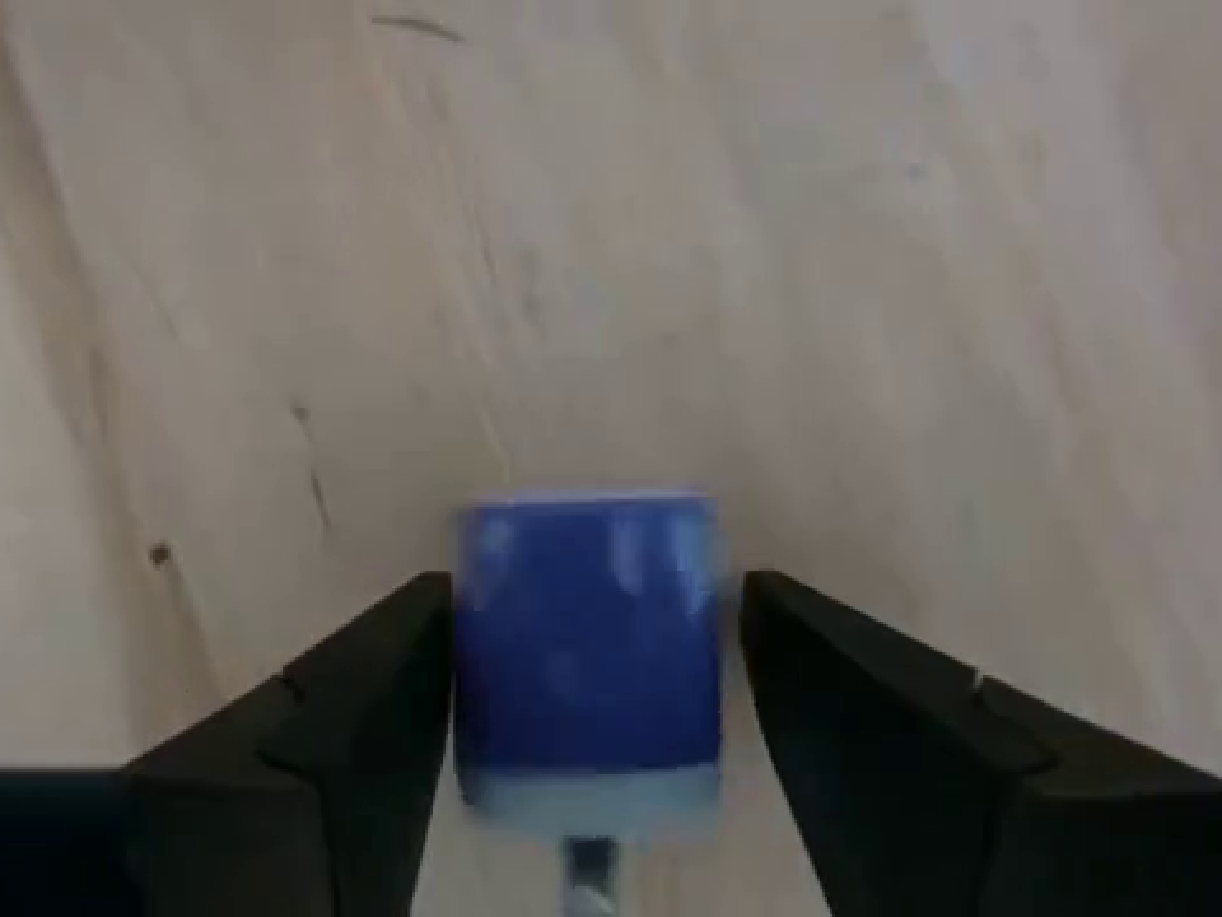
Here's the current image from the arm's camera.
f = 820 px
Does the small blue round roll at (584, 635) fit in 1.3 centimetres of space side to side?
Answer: Nope
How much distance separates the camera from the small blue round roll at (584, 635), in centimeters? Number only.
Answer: 8.4
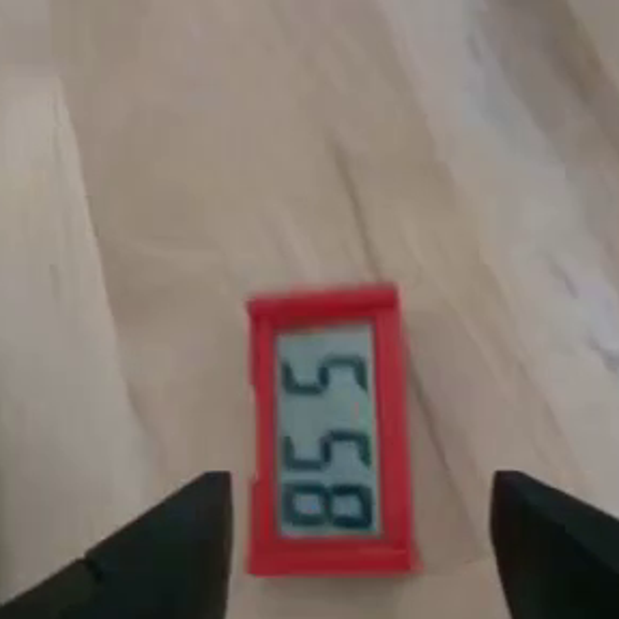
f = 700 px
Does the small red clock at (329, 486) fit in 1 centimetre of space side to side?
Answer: Nope
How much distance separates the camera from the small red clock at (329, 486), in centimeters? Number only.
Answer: 13.8
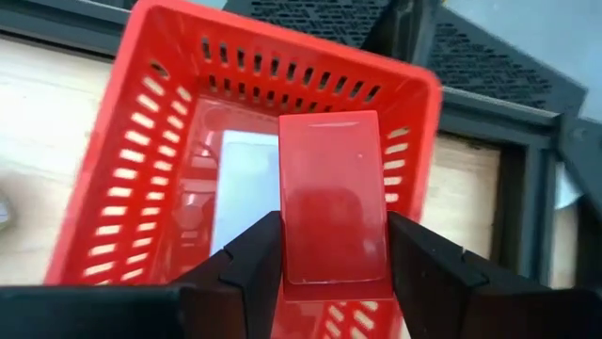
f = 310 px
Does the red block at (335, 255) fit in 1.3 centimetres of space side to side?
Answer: Nope
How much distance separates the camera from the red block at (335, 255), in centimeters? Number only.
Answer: 9.5
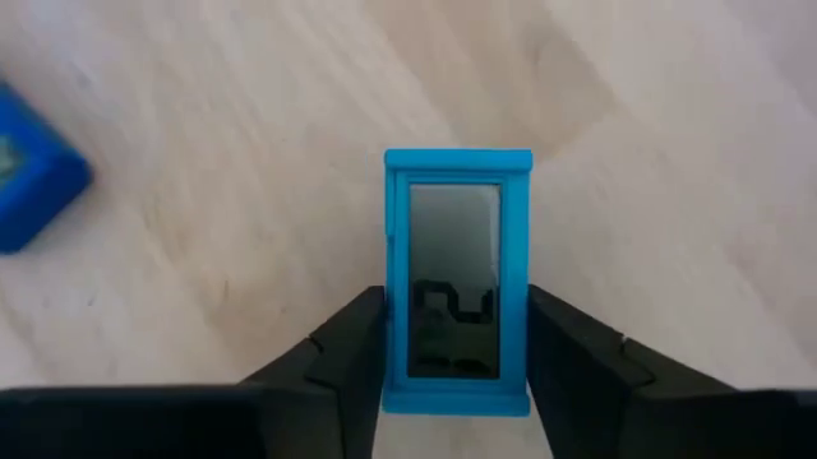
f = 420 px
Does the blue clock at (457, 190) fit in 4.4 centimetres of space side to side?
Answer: Yep
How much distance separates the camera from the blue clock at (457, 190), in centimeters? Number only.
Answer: 10.3
